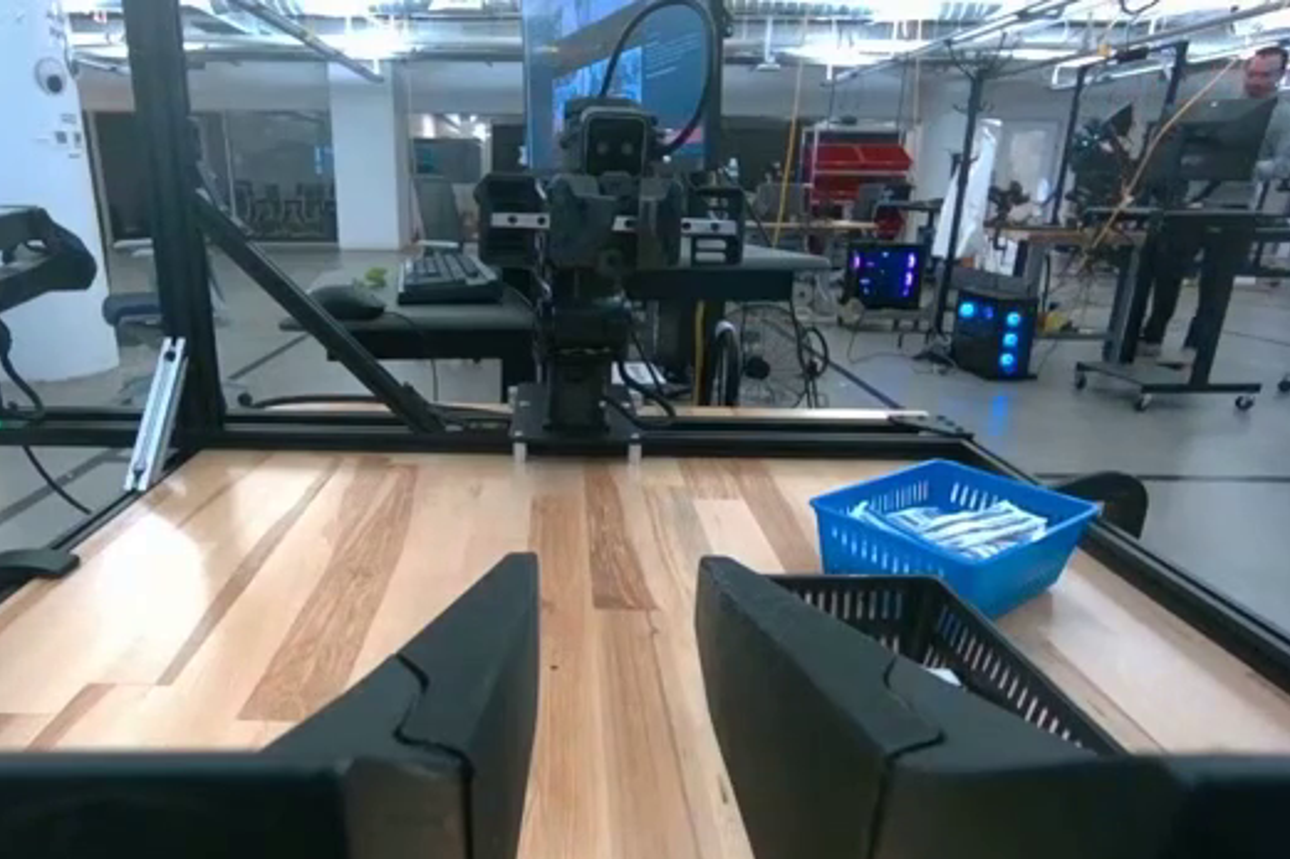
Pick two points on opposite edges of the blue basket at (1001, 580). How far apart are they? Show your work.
Real size ~ 15.2 cm
Edge pixels: (816, 497), (1065, 564)
Size in pixels = sqrt((1065 - 816)**2 + (564 - 497)**2) = 258 px
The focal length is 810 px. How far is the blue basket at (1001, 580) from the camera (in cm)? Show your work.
Depth = focal length * real size / size in pixels = 810 * 15.2 / 258 = 47.7 cm
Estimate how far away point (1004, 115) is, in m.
4.11
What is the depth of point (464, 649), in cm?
7.6
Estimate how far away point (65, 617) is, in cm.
45.8
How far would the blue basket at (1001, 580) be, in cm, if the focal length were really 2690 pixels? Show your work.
Depth = focal length * real size / size in pixels = 2690 * 15.2 / 258 = 158.5 cm
